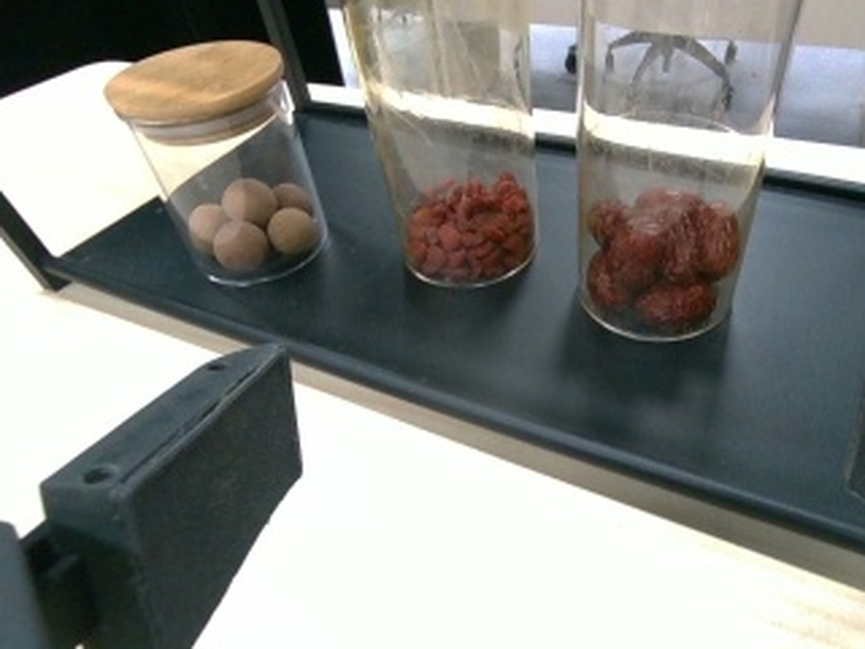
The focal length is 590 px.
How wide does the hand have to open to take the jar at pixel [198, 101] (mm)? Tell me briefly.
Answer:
The physical width of the jar at pixel [198, 101] comes out to 58 mm.
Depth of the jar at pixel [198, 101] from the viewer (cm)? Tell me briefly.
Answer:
The depth of the jar at pixel [198, 101] is 21.5 cm.
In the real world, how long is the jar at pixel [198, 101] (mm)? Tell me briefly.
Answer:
Judging from the image, the jar at pixel [198, 101] is about 103 mm long.
